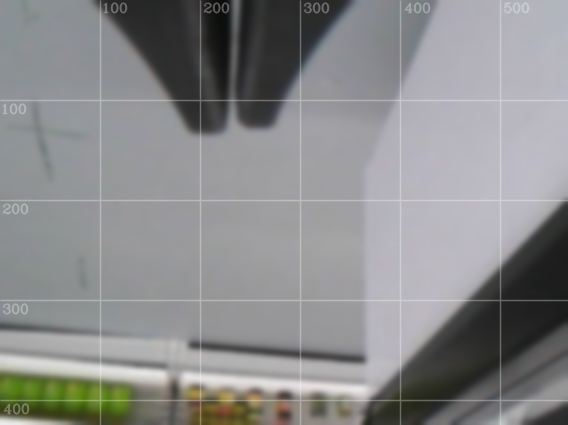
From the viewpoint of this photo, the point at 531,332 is 0.55 m away.
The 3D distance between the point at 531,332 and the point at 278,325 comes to 2.44 m.
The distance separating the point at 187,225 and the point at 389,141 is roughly 1.19 m.
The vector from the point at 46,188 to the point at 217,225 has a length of 0.51 m.
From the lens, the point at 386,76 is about 1.57 m away.
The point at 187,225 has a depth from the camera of 2.22 m.
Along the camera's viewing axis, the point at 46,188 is 2.05 m out.
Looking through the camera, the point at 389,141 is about 1.12 m away.
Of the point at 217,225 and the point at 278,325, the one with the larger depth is the point at 278,325.
